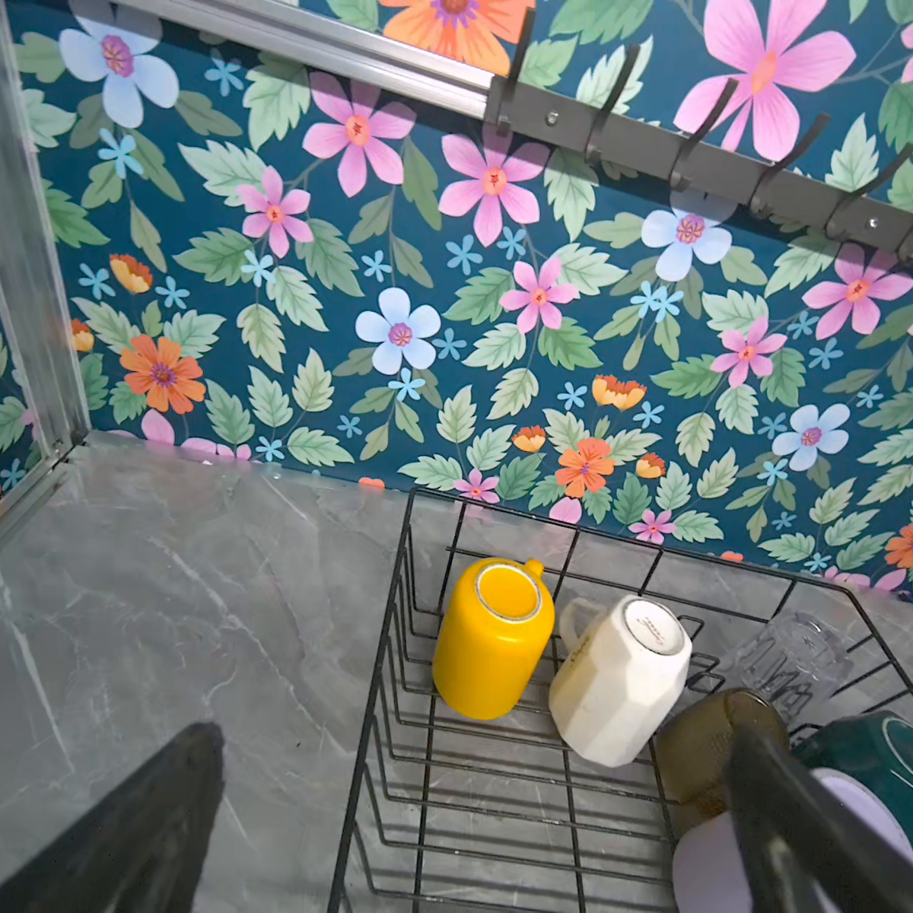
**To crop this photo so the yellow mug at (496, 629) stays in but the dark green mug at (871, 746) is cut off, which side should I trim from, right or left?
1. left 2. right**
2

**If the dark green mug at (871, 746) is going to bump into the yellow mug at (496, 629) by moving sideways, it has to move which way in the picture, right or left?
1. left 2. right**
1

